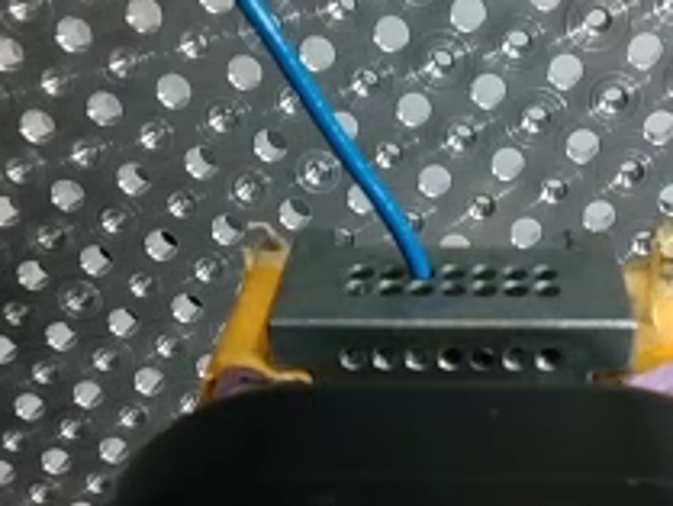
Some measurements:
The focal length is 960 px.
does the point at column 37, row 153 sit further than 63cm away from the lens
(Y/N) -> N
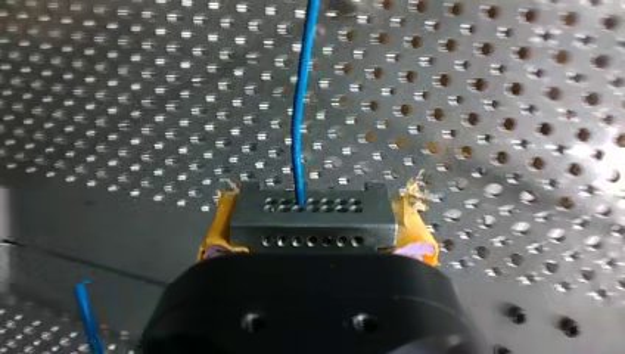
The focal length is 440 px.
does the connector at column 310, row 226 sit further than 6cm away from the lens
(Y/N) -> Y
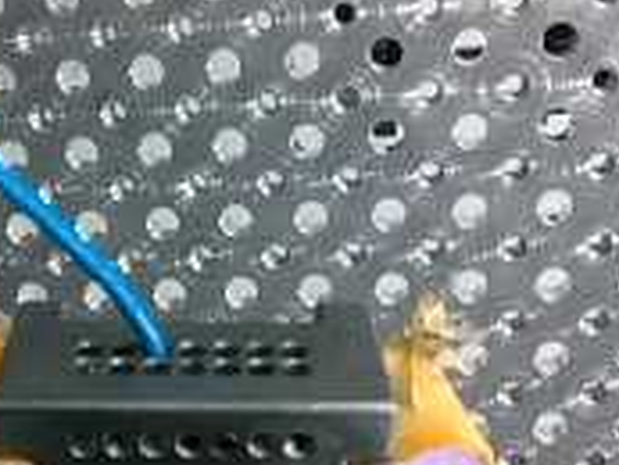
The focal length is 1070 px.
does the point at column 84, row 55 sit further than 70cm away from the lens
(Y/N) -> N
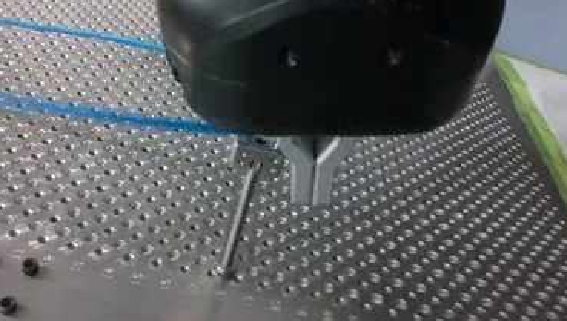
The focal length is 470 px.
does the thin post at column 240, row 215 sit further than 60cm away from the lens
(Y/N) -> N
